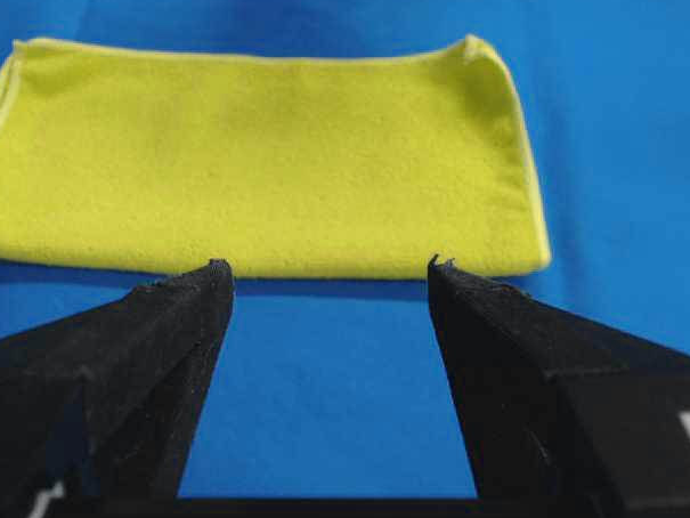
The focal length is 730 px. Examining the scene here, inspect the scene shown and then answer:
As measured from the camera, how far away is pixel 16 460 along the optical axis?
0.290 feet

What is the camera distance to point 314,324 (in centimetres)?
32.8

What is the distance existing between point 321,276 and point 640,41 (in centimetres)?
25.5

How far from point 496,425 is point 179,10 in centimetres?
39.1

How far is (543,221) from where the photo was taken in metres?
0.35

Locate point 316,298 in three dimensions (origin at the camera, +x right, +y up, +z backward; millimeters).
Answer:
(-13, -18, -336)

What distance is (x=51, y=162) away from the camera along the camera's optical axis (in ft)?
1.23

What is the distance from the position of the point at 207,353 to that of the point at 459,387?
51 mm

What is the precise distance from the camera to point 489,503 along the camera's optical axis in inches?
3.55

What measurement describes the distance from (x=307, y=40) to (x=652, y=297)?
241 millimetres

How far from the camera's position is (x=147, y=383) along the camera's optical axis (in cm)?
11.0

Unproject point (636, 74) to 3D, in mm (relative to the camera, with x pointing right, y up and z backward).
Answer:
(168, 106, -420)

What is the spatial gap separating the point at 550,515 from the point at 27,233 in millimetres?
314

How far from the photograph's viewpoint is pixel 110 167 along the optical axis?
374 millimetres

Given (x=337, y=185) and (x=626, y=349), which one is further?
(x=337, y=185)

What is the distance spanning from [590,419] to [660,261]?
0.28m

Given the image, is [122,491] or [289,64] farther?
[289,64]

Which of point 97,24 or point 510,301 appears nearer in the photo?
point 510,301

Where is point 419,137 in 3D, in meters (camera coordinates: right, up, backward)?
(0.039, 0.064, -0.386)

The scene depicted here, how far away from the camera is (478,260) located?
337 millimetres

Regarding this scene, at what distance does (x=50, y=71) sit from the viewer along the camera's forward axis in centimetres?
40.3
